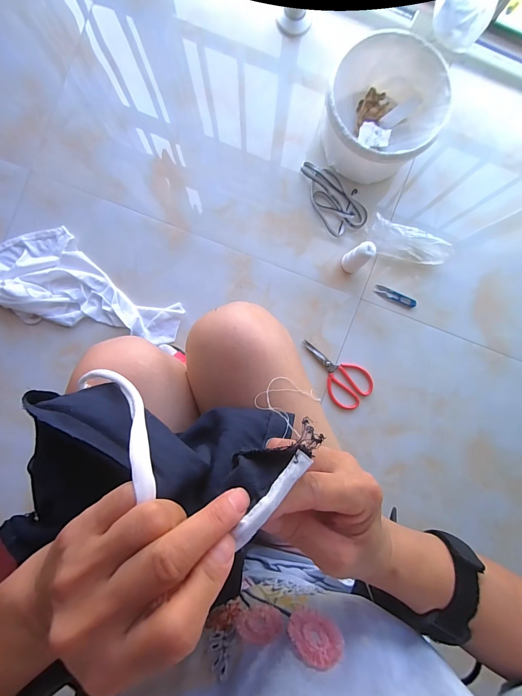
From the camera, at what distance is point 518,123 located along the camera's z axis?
774 mm

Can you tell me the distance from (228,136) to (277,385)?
116.6cm

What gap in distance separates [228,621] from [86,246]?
73.2cm

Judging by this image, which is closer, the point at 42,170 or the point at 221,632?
the point at 221,632

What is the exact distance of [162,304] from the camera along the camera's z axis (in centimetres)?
73.0

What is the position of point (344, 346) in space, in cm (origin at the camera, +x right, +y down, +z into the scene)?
(19.1, -0.4, 74.1)

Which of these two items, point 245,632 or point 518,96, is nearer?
point 245,632

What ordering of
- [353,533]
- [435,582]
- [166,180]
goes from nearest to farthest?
[353,533], [435,582], [166,180]

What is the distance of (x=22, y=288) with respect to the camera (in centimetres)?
67.9

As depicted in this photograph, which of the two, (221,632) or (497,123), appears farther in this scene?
(497,123)

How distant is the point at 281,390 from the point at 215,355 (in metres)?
0.072

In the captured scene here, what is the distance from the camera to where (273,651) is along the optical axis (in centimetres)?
21.8

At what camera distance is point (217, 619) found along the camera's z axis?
253 mm

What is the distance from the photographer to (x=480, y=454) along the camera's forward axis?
74.6 centimetres

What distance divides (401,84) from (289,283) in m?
0.460

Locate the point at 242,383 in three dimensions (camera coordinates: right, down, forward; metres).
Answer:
(-0.018, 0.034, 0.307)

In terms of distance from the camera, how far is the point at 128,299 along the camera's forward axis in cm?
72.1

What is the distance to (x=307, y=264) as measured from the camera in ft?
2.407

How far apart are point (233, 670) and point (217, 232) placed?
27.32 inches

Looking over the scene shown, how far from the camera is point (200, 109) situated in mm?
1198

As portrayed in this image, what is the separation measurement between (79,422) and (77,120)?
776 mm

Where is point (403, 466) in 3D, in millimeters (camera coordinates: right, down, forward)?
(331, 276, 750)

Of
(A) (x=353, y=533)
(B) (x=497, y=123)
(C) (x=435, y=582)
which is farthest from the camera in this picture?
(B) (x=497, y=123)
